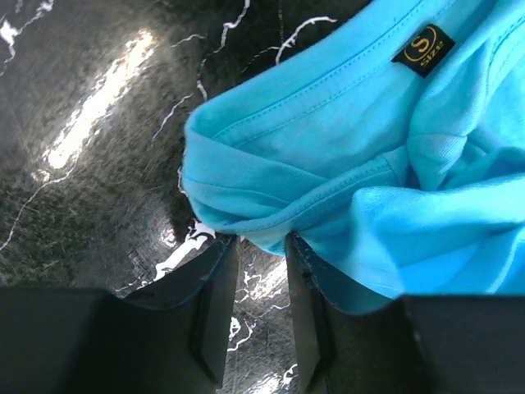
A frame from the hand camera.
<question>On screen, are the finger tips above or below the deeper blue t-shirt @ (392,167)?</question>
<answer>The finger tips appear below the deeper blue t-shirt @ (392,167) in the picture.</answer>
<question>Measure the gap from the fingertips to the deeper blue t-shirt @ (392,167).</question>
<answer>Measured from the fingertips, the deeper blue t-shirt @ (392,167) is 6.7 cm away.</answer>
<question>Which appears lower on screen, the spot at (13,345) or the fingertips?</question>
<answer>The spot at (13,345) is lower in the image.</answer>
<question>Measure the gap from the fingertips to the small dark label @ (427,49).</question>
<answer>Measured from the fingertips, the small dark label @ (427,49) is 10.5 cm away.</answer>
